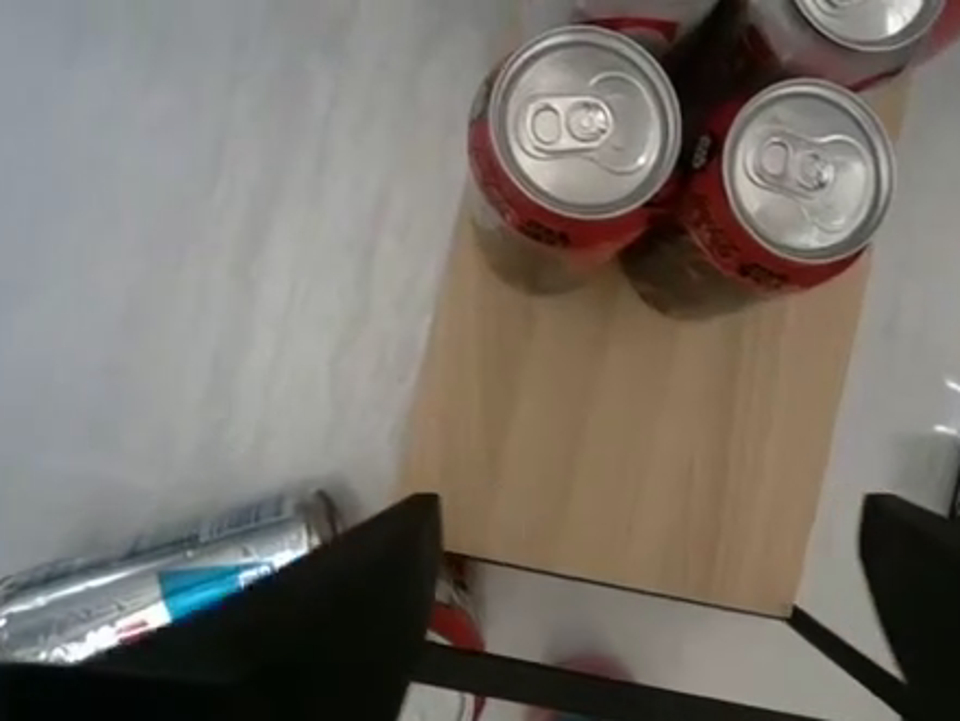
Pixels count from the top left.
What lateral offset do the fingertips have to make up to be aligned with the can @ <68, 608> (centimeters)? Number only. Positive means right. -21.8
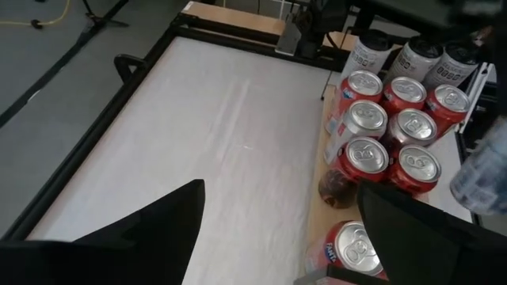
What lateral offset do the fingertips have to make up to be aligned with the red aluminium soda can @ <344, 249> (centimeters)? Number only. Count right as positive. 8.1
